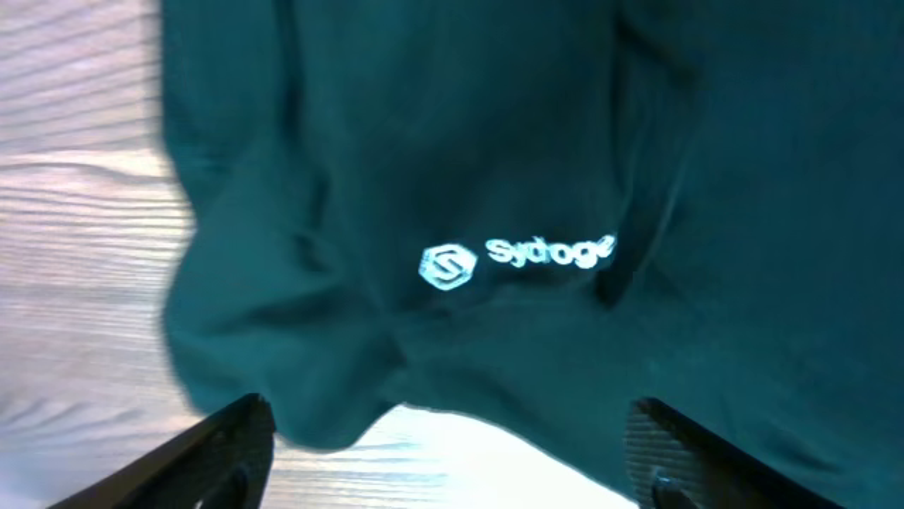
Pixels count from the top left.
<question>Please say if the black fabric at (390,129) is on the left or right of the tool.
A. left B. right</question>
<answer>A</answer>
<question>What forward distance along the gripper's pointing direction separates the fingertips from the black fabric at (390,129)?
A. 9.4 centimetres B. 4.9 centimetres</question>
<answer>A</answer>
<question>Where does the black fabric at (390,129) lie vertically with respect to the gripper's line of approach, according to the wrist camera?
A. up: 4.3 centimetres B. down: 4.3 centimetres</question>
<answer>A</answer>
